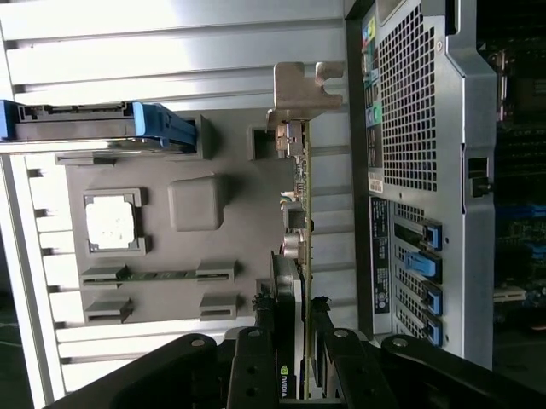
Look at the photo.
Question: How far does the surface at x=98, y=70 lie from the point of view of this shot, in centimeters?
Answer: 31.9 centimeters

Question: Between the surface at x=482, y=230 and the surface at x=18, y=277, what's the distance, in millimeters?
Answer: 415 millimeters

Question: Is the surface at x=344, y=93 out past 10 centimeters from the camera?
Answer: Yes

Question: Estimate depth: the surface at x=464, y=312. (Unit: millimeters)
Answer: 179 millimeters

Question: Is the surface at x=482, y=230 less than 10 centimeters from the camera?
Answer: No

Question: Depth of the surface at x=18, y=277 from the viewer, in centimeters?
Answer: 34.4 centimeters

